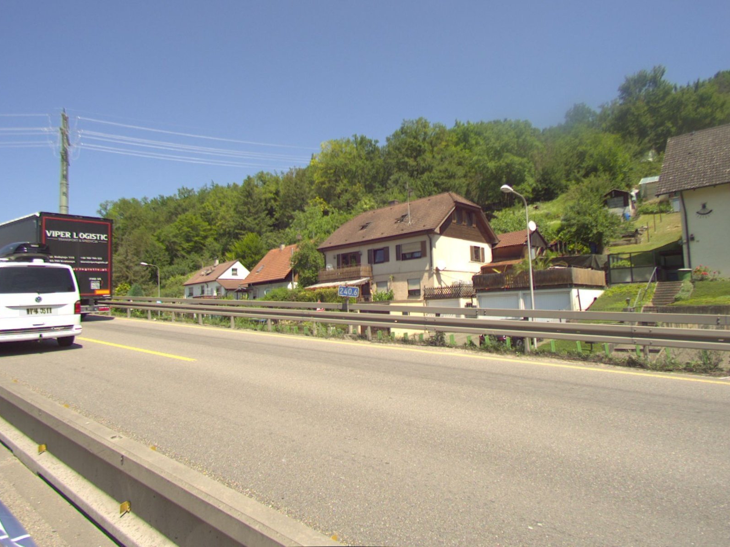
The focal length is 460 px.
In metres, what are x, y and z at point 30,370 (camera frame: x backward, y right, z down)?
(-7.70, -5.84, 1.65)

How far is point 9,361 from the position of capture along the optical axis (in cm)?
855

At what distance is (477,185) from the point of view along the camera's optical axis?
74.6 meters

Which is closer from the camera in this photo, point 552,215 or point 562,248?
point 562,248

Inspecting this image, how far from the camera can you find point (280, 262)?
52.5 meters

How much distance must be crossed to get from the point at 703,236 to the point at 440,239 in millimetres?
16023

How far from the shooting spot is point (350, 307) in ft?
113

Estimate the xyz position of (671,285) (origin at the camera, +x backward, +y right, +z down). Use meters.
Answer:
(-28.04, 18.28, 0.66)

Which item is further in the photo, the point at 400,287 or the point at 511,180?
the point at 511,180

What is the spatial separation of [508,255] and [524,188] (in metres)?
33.0

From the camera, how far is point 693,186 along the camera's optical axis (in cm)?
2820

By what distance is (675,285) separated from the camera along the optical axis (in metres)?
27.9

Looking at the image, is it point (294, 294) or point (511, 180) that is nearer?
point (294, 294)

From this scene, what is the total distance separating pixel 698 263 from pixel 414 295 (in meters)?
17.8

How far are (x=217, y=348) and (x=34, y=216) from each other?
36.6 feet

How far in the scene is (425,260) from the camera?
34.3 meters

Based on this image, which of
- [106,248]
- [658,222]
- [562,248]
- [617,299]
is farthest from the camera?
[658,222]

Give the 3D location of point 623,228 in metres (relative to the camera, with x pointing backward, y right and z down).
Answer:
(-37.80, 20.92, -3.52)

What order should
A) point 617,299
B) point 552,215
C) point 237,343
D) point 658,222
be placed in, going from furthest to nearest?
point 552,215 > point 658,222 > point 617,299 > point 237,343

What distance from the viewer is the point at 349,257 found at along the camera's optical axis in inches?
1577

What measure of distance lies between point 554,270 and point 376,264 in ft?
48.9

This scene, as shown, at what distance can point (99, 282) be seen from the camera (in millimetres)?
9009

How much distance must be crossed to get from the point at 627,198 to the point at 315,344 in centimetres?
4869
